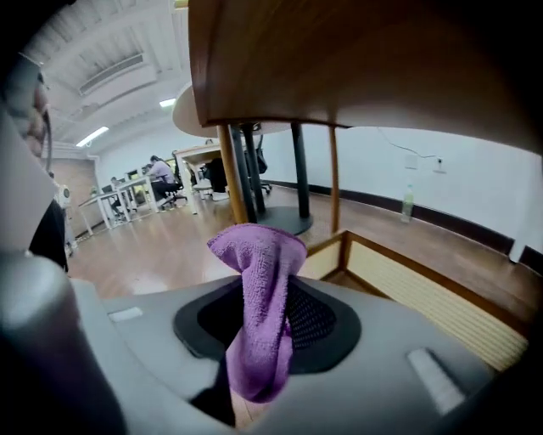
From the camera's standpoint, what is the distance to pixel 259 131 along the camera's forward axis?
100.7 centimetres

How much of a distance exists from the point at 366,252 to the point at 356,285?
108 mm

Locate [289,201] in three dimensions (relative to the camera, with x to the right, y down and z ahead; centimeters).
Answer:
(18.5, -15.0, 134.8)

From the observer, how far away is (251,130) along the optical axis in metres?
0.903

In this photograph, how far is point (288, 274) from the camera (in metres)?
0.102

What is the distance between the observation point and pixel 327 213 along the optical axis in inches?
35.90

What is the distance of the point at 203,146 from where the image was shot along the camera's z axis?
3.925 ft

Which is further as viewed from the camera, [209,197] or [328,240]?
[209,197]

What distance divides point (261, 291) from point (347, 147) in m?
1.271

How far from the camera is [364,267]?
0.279 meters

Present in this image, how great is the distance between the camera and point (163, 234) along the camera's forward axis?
953 millimetres

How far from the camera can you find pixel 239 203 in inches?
7.26

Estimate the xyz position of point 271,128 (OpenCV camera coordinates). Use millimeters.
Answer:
(-11, -744, 972)

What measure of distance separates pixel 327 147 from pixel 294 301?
1.425 metres

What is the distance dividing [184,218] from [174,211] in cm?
70.7

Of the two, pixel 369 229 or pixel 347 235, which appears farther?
pixel 369 229

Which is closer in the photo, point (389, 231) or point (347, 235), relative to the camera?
point (347, 235)

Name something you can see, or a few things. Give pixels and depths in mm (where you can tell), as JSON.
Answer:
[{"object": "shelf board", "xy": [355, 59]}, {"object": "cloth", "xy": [259, 281], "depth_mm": 92}]
